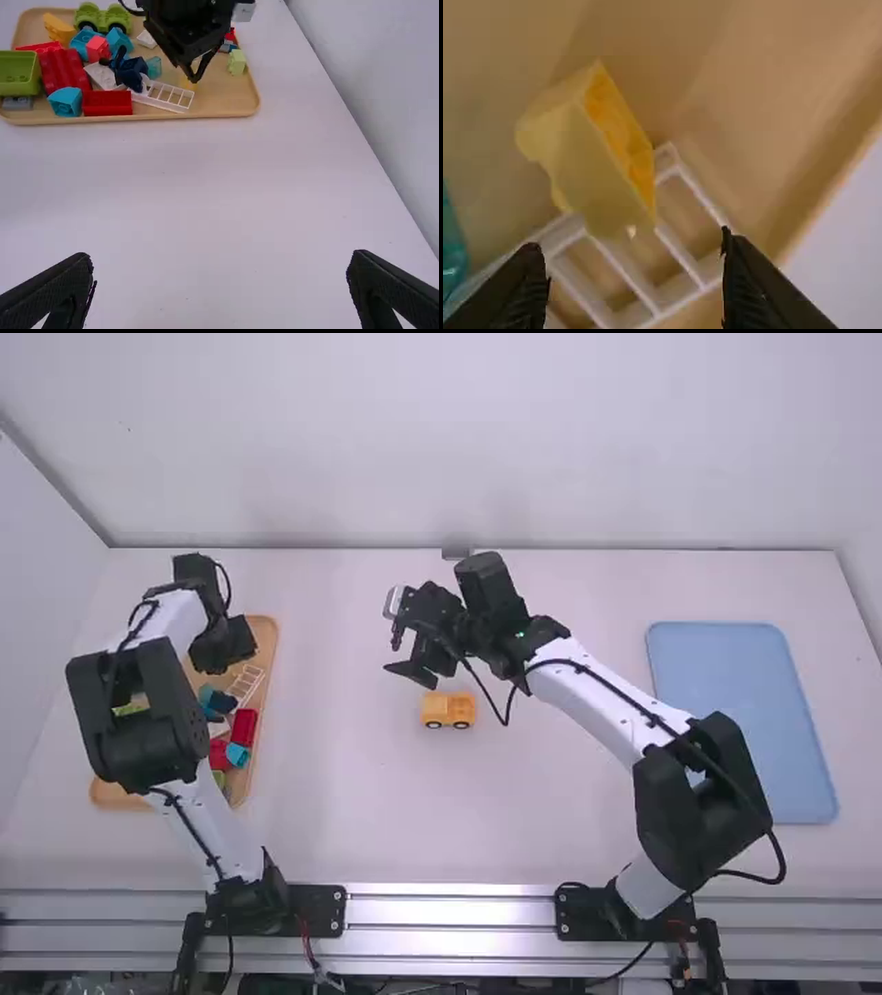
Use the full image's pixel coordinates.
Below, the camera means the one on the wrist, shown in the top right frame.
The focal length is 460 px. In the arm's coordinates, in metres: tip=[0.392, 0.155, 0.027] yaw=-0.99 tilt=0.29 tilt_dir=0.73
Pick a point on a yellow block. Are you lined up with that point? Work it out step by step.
Yellow block: pixel (588, 147)
Where the gripper would land: (641, 187)
Offset right in the picture: about -0.009 m
Offset up in the picture: about 0.026 m
Picture right, in the arm's axes = (cos(yaw), sin(yaw)) = (cos(-0.99), sin(-0.99)) = (0.549, -0.836)
Picture up, in the arm's axes = (-sin(yaw), cos(yaw)) = (0.836, 0.549)
Move = offset right * picture right + offset up * picture up = -0.009 * (0.549, -0.836) + 0.026 * (0.836, 0.549) = (0.017, 0.022) m
Goal = tip + move = (0.392, 0.155) + (0.017, 0.022) = (0.409, 0.177) m
Distance to move = sqrt(0.017^2 + 0.022^2) = 0.028 m
Lined up (within 0.02 m)? 0.028 >= 0.02, so no
